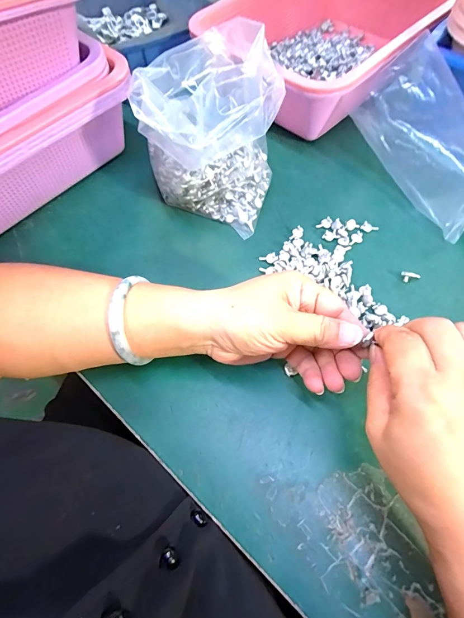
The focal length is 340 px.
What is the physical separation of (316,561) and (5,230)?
0.410 m

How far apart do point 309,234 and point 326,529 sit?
0.254 metres

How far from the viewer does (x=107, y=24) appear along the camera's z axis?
1.776 ft

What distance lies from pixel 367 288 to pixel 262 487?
0.626 feet

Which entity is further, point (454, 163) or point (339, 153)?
point (339, 153)

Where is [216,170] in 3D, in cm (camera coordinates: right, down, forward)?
(-1.6, -14.1, 34.4)

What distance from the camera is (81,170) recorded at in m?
0.379

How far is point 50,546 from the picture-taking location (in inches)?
6.17

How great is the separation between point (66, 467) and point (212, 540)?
0.101 meters

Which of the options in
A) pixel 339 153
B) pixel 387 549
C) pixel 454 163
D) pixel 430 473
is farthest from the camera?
pixel 339 153

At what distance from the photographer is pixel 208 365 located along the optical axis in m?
0.285

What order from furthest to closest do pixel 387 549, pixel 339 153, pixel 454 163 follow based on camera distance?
pixel 339 153
pixel 454 163
pixel 387 549

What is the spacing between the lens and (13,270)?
0.257 metres

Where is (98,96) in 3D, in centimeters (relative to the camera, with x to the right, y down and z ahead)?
(-12.7, -20.2, 32.2)

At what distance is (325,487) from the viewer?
24.0cm

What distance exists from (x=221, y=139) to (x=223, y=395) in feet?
0.688

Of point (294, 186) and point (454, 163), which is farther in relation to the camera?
point (294, 186)

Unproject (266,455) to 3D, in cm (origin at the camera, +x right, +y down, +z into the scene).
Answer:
(2.6, 10.9, 25.1)

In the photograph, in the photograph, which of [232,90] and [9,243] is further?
[9,243]

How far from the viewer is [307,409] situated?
0.266 m

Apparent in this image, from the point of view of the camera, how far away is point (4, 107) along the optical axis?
288mm

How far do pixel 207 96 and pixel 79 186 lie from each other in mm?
204

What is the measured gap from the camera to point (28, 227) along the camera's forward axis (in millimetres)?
367
